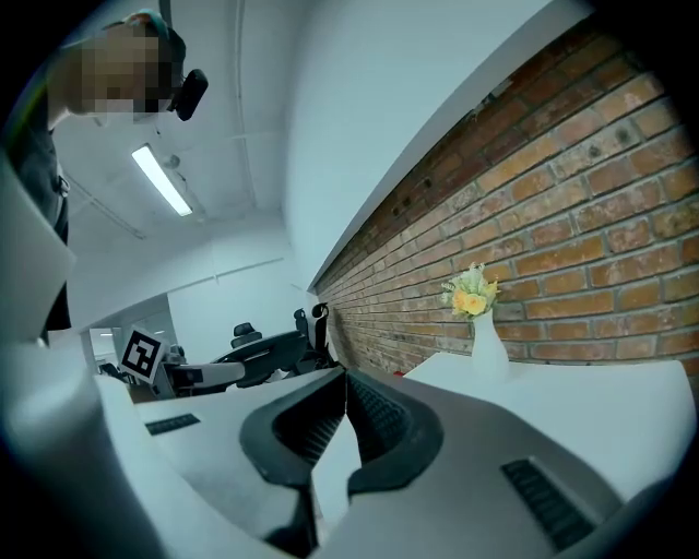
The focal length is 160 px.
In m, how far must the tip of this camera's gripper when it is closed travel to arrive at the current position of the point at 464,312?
0.367

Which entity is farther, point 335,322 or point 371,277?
point 335,322

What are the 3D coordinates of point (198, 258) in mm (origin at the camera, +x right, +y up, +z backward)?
(-2588, 423, -2217)

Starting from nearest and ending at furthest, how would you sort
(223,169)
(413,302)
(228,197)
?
(413,302), (223,169), (228,197)

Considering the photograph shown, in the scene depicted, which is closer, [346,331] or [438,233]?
[438,233]

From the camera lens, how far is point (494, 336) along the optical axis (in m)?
0.320

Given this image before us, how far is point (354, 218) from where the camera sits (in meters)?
0.721

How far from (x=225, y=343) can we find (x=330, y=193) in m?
2.674

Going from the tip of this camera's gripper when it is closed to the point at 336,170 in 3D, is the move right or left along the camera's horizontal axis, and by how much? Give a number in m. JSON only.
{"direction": "left", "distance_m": 0.056}

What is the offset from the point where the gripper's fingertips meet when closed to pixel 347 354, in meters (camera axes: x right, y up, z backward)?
(-0.021, -0.831, -1.844)

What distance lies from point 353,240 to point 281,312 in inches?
78.37

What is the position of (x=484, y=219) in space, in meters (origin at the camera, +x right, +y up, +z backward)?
(0.361, 0.170, -0.357)

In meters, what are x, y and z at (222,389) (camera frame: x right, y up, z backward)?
(-0.183, -0.152, -0.177)

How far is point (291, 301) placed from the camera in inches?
101.99

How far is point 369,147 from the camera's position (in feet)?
1.521

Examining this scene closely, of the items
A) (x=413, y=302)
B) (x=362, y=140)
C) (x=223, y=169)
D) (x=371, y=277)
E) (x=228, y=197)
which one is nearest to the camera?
(x=362, y=140)

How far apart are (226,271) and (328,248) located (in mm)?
2260

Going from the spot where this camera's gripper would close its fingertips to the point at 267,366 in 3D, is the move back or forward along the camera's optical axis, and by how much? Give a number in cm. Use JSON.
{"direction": "forward", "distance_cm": 13.0}

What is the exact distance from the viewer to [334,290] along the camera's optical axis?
5.572ft

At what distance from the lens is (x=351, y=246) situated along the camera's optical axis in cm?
110.0

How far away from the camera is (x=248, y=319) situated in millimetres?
2338

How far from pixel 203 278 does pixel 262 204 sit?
1615 mm

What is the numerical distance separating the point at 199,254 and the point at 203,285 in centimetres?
55.8

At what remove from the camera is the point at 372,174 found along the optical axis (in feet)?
1.636

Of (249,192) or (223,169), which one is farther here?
(249,192)

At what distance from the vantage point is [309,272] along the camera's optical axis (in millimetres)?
1899

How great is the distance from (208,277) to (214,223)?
40.08 inches
